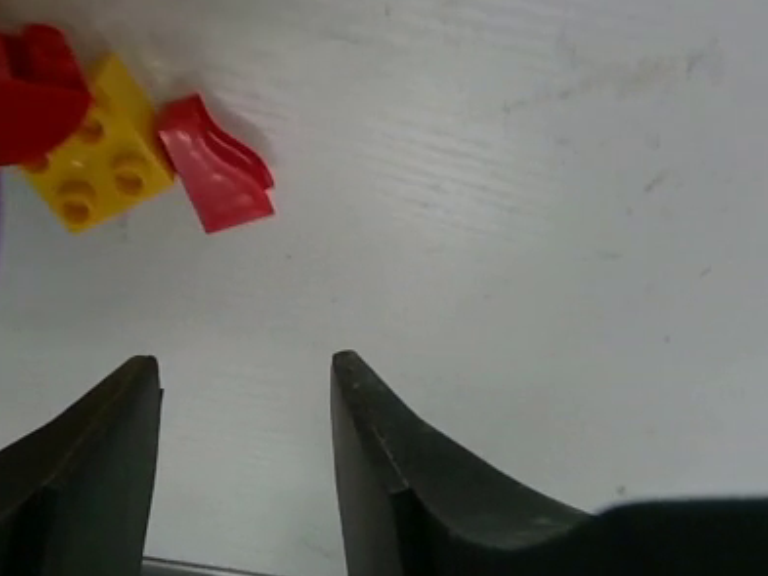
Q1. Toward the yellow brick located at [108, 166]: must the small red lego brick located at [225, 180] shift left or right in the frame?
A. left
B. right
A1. A. left

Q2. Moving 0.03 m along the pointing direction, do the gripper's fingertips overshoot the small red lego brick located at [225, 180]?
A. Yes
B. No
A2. B. No

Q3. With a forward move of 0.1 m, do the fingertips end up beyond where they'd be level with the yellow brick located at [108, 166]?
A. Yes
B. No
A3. A. Yes

